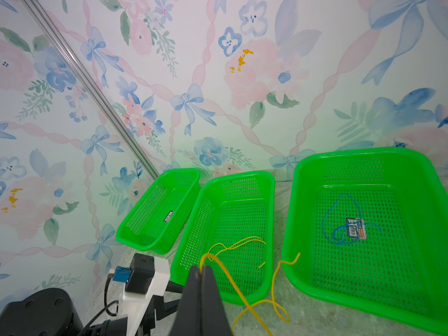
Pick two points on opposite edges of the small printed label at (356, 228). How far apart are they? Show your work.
Physical span: about 4.8 cm
Edges: (355, 218), (357, 238)
Span in pixels = sqrt((357 - 355)^2 + (238 - 218)^2) = 20 px
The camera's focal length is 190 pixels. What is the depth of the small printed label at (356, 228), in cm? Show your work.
Distance = focal length * physical span / span in pixels = 190 * 4.8 / 20 = 45.6 cm
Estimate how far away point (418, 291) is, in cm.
35.0
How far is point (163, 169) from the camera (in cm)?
100.3
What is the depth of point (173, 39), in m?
0.560
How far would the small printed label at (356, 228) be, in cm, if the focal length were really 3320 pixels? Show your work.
Distance = focal length * physical span / span in pixels = 3320 * 4.8 / 20 = 796.8 cm
